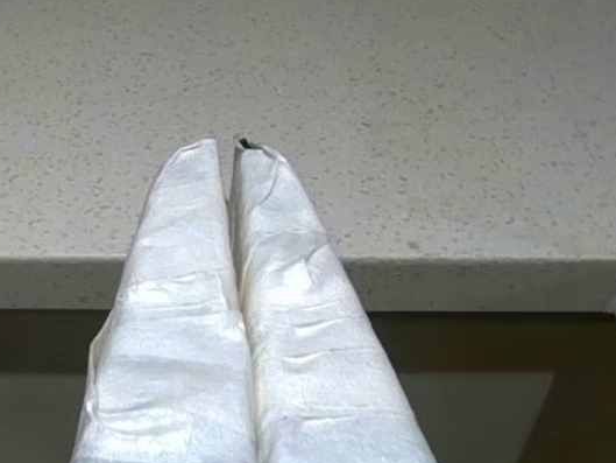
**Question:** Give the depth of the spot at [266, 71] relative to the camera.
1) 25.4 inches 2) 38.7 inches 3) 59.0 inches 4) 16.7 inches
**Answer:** 4)

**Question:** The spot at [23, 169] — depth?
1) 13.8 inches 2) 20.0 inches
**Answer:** 1)

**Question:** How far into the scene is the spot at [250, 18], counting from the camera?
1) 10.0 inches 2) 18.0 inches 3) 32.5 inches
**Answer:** 2)

